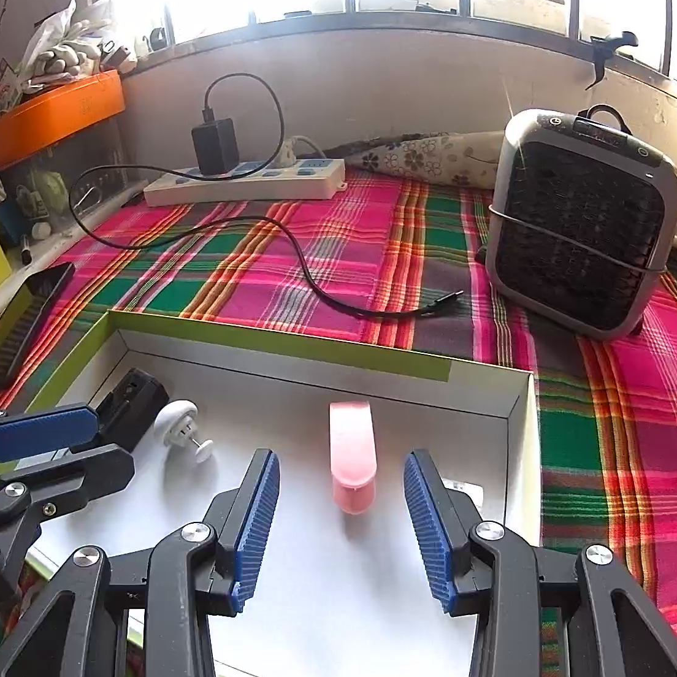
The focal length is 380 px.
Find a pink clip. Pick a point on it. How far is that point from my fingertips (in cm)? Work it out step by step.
Where the fingertips would meet: at (340, 469), depth: about 12.9 cm
Pink clip: at (352, 439), depth: about 14.9 cm
Forward = object depth - fingertip depth = 14.9 - 12.9 = 2.0 cm
Right of the fingertips: about 0.5 cm
Down from the fingertips: about -0.7 cm
Total distance = sqrt(forward^2 + right^2 + down^2) = sqrt(2.0^2 + 0.5^2 + (-0.7)^2) = 2.2 cm
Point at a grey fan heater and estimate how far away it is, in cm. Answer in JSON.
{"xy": [587, 200], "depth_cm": 16.1}
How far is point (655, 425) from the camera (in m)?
0.164
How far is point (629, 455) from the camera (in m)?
0.155
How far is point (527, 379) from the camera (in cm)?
15.2
